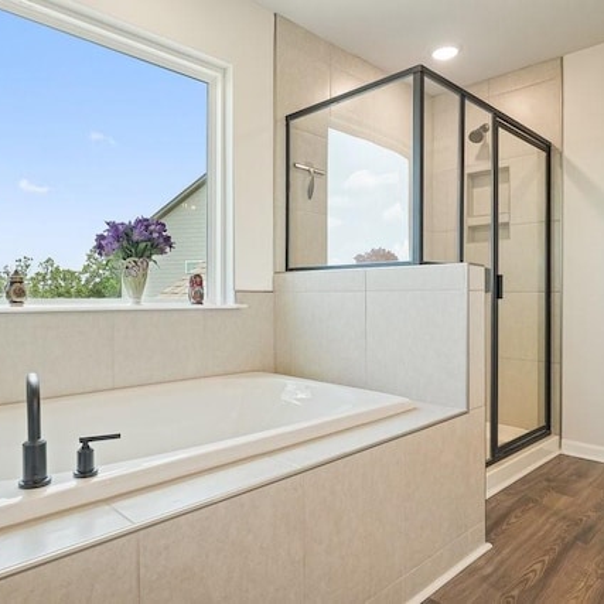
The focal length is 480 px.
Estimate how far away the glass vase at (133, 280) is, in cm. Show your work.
Edges: (136, 258), (133, 303)
Physical size ~ 21.0 cm
Size in the image = sqrt((136 - 133)**2 + (303 - 258)**2) = 45 px
Depth = focal length * physical size / size in the image = 480 * 21.0 / 45 = 224.0 cm
